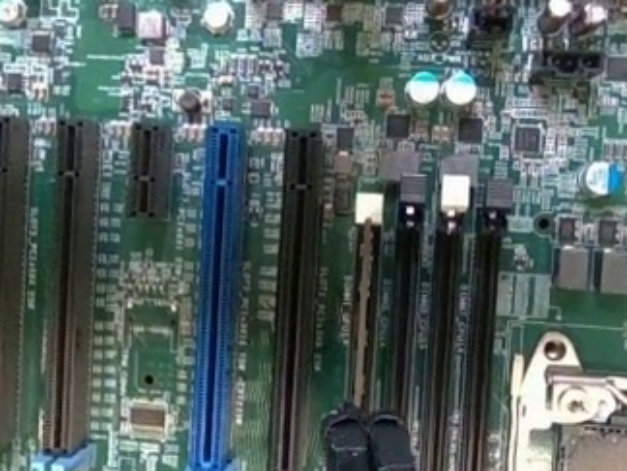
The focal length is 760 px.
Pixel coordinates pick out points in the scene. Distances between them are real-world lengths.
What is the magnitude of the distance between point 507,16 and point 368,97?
4.1 cm

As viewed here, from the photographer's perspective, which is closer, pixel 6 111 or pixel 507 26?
pixel 507 26

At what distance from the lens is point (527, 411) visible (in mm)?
198

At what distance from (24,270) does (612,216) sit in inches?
6.22

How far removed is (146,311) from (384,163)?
0.076 metres

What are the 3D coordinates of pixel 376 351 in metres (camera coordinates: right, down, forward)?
(0.017, 0.031, 0.202)

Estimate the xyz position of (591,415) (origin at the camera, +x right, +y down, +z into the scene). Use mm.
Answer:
(70, 46, 194)

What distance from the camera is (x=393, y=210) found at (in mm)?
200

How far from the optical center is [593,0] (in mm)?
195

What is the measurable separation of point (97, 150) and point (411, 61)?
8.8cm

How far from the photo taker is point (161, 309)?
20.9cm

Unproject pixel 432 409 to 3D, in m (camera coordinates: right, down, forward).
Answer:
(0.031, 0.045, 0.198)

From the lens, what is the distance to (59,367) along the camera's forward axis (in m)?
0.204

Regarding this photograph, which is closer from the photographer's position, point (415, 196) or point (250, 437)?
point (415, 196)

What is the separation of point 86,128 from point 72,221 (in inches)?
0.98

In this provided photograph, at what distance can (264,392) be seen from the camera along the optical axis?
207mm

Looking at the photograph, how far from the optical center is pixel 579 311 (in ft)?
0.650

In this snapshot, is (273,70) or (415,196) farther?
(273,70)

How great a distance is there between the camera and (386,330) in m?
0.202

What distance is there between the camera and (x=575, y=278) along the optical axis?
7.56 inches
